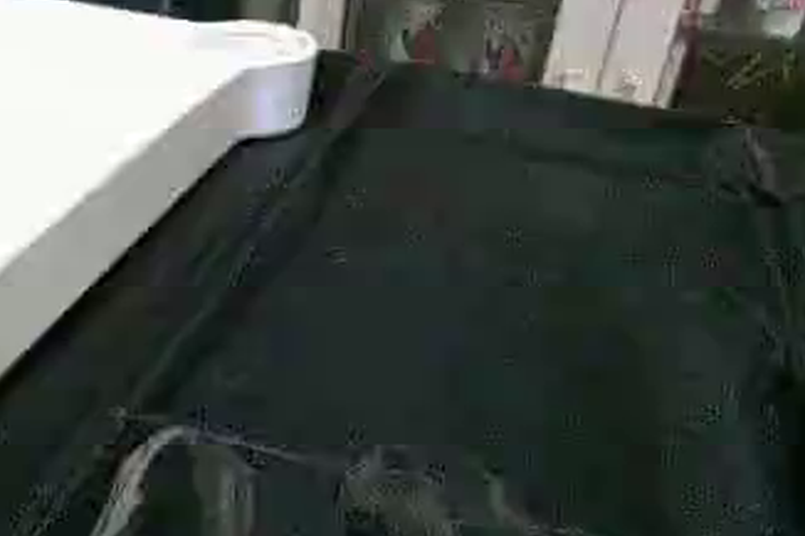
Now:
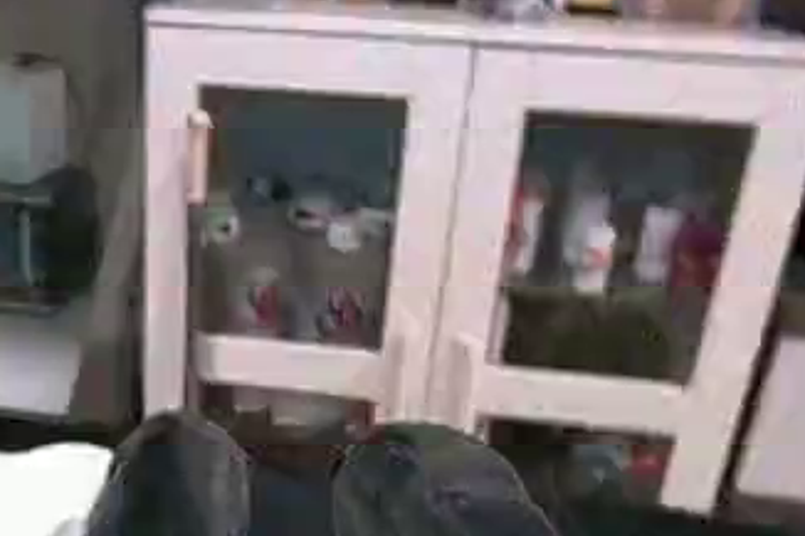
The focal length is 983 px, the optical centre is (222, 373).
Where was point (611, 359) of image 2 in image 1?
[790, 118]
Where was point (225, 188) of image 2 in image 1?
out of view
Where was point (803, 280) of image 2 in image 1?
out of view
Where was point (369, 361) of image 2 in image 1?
hidden
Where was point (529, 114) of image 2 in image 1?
out of view
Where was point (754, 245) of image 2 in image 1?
out of view
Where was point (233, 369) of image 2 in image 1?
hidden
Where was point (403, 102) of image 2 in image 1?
out of view
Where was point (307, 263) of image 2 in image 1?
out of view
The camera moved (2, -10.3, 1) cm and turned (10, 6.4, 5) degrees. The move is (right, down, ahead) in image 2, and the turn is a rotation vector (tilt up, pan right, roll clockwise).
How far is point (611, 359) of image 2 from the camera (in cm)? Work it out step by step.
In image 1: (790, 118)
Lens distortion: too large to triangulate
Estimated depth ≈ 100.3 cm
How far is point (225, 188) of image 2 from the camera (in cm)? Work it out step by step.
In image 1: out of view, so can't triangulate
Estimated depth ≈ 102.3 cm
